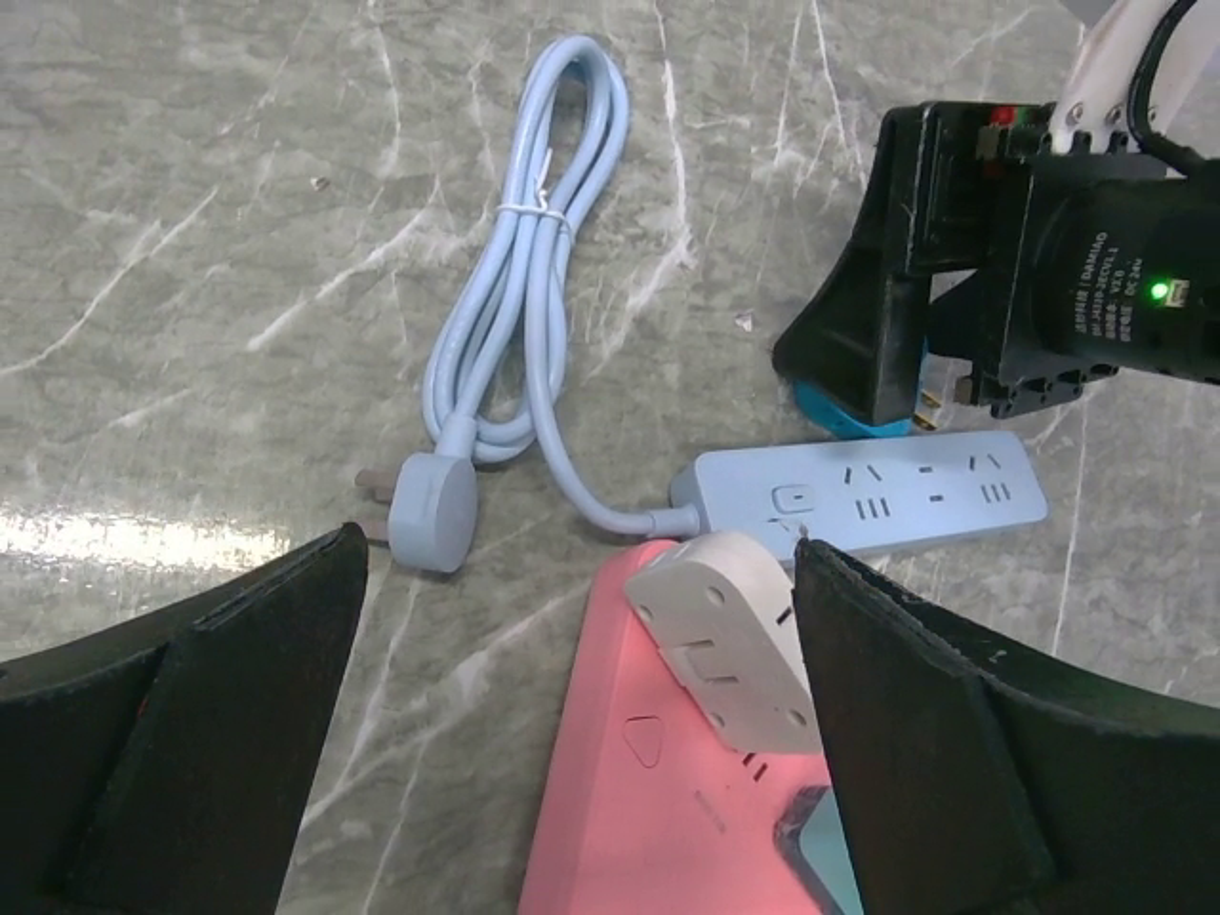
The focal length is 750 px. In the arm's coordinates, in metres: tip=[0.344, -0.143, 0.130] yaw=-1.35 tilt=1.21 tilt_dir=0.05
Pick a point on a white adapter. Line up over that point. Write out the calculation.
White adapter: pixel (713, 599)
Where the gripper would land: (450, 604)
Error right in the image ≈ 0.054 m
Error up in the image ≈ -0.003 m
Image right, in the arm's axes = (cos(yaw), sin(yaw)) = (cos(-1.35), sin(-1.35)) = (0.219, -0.976)
Image up, in the arm's axes = (-sin(yaw), cos(yaw)) = (0.976, 0.219)
Move = error right × image right + error up × image up = 0.054 × (0.219, -0.976) + (-0.003) × (0.976, 0.219) = (0.009, -0.053) m
Goal = tip + move = (0.344, -0.143) + (0.009, -0.053) = (0.353, -0.196) m
Distance to move = √(0.009² + (-0.053)²) = 0.054 m
Lined up before the move (within 0.02 m)? 0.054 ≥ 0.02, so no
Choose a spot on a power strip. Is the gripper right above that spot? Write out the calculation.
Power strip: pixel (883, 494)
Where the gripper would land: (450, 604)
Error right in the image ≈ 0.162 m
Error up in the image ≈ 0.049 m
Image right, in the arm's axes = (cos(yaw), sin(yaw)) = (cos(-1.35), sin(-1.35)) = (0.219, -0.976)
Image up, in the arm's axes = (-sin(yaw), cos(yaw)) = (0.976, 0.219)
Move = error right × image right + error up × image up = 0.162 × (0.219, -0.976) + 0.049 × (0.976, 0.219) = (0.083, -0.147) m
Goal = tip + move = (0.344, -0.143) + (0.083, -0.147) = (0.427, -0.290) m
Distance to move = √(0.083² + (-0.147)²) = 0.169 m
Lined up (within 0.02 m)? 0.169 ≥ 0.02, so no
